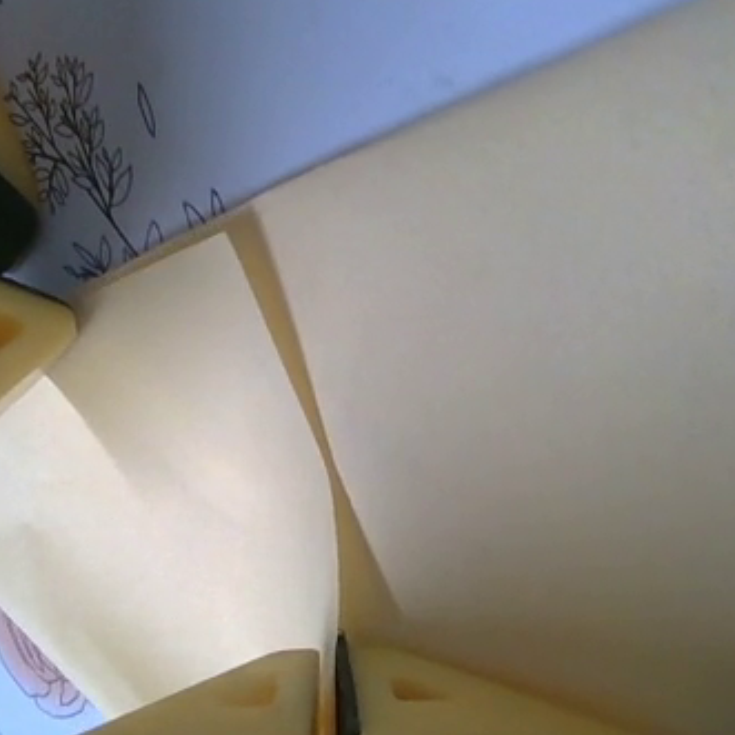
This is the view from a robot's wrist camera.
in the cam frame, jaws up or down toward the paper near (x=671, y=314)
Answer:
up
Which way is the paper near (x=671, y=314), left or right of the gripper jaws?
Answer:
right
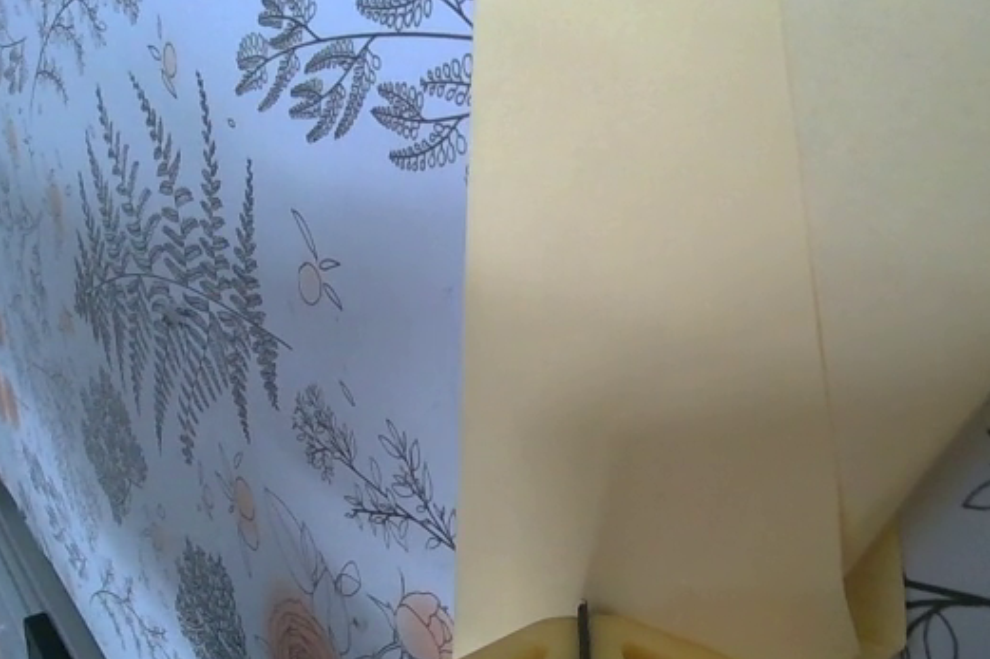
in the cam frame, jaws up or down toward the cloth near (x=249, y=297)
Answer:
up
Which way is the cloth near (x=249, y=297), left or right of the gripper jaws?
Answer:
left
